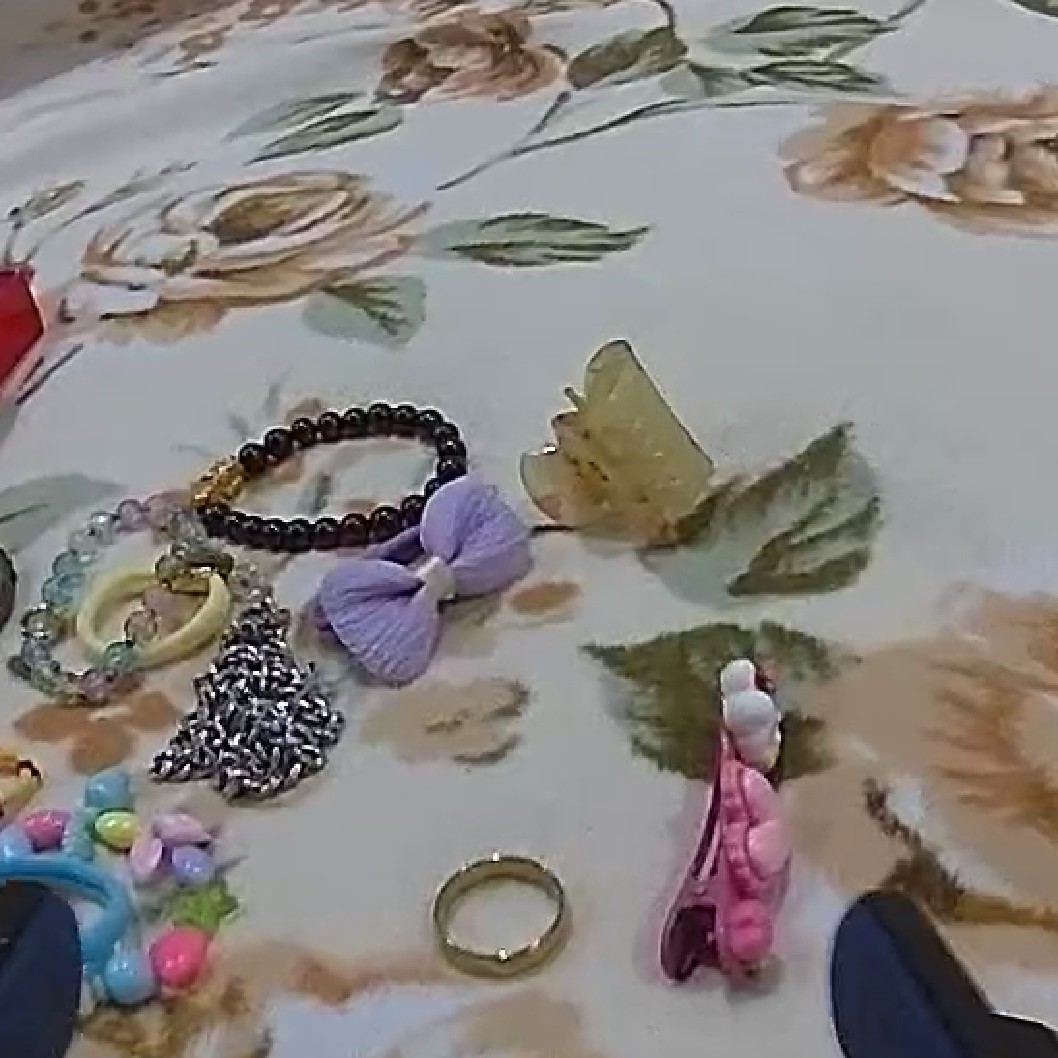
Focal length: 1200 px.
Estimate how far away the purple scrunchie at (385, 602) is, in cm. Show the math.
Actual span ≈ 4.9 cm
Opposite edges: (347, 651), (503, 498)
Apparent span = sqrt((503 - 347)^2 + (651 - 498)^2) = 219 px
Depth = focal length * actual span / apparent span = 1200 * 4.9 / 219 = 26.8 cm
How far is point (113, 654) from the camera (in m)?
0.28
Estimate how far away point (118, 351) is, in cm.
39.3
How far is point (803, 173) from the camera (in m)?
0.38
